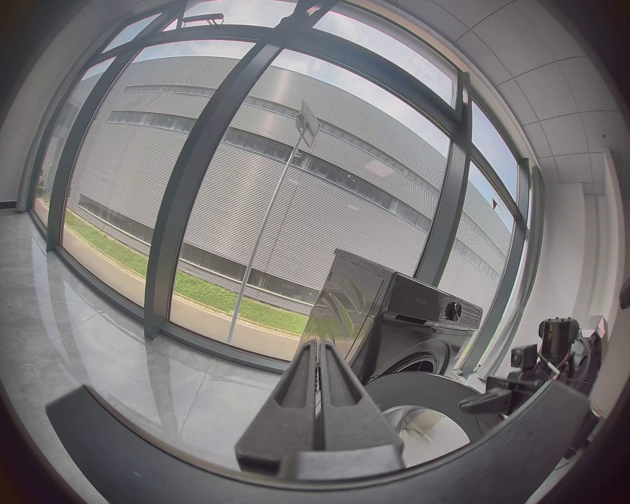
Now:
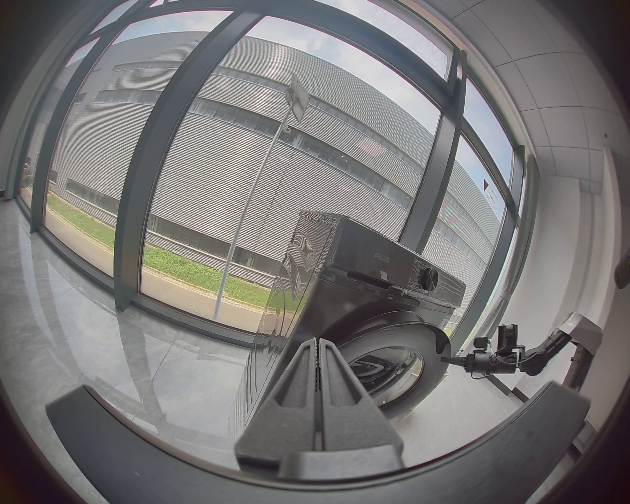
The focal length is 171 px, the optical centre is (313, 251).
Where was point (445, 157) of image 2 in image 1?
[459, 182]
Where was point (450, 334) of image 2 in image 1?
[468, 350]
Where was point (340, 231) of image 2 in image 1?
[392, 284]
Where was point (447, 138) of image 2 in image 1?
[458, 165]
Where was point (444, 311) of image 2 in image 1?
[465, 335]
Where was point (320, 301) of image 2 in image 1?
[374, 339]
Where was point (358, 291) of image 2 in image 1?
[402, 328]
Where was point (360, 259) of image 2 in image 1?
[406, 304]
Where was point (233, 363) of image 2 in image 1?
[266, 390]
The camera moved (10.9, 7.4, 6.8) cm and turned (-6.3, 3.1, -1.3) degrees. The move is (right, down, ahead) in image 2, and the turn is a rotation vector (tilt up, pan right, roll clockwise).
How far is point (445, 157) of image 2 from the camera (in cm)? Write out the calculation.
Same point in image 1: (459, 182)
Lens distortion: too large to triangulate
Depth: about 82.1 cm
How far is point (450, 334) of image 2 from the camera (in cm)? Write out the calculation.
Same point in image 1: (468, 350)
Lens distortion: too large to triangulate
Depth: about 156.9 cm
